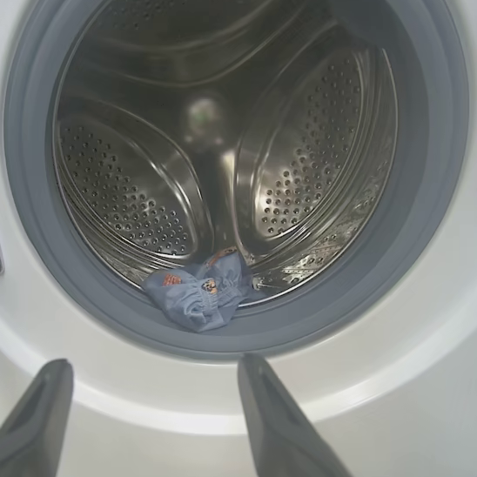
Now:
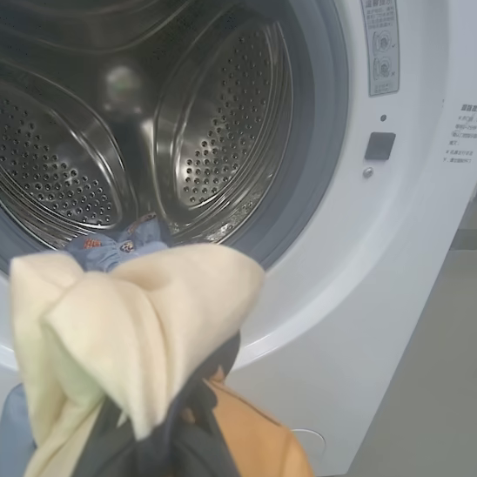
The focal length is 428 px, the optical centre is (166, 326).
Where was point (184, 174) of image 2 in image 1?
[264, 204]
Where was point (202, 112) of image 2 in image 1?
[285, 142]
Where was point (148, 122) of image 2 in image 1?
[229, 152]
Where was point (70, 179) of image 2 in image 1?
[147, 210]
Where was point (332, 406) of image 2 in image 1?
[428, 466]
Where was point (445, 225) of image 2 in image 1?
out of view
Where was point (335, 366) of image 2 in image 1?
[435, 422]
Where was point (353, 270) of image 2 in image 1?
[464, 318]
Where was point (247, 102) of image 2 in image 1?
[334, 130]
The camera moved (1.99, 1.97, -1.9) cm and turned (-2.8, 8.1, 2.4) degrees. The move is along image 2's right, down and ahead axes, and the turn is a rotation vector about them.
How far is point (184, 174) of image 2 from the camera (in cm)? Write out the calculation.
Match in image 1: (264, 204)
Lens distortion: small
With the camera's turn undone = (264, 204) rotated by (2.8, -8.1, -2.4) degrees = (197, 181)
Shift in x = 197 - 184 = 13 px
Pixels from centre = 197 - 166 = 31 px
Depth = (focal length × move right - pixels from centre × move ahead) / shift = (428 × 1.99 - 31 × (-1.9)) / 13 = (851.72 - (-58.9)) / 13 = 910.62 / 13 = 70.0 cm
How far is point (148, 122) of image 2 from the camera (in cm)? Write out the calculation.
Match in image 1: (229, 152)
Lens distortion: small
With the camera's turn undone = (229, 152) rotated by (2.8, -8.1, -2.4) degrees = (161, 128)
Shift in x = 161 - 148 = 13 px
Pixels from centre = 161 - 166 = -5 px
Depth = (focal length × move right - pixels from centre × move ahead) / shift = (428 × 1.99 - (-5) × (-1.9)) / 13 = (851.72 - 9.5) / 13 = 842.22 / 13 = 64.8 cm
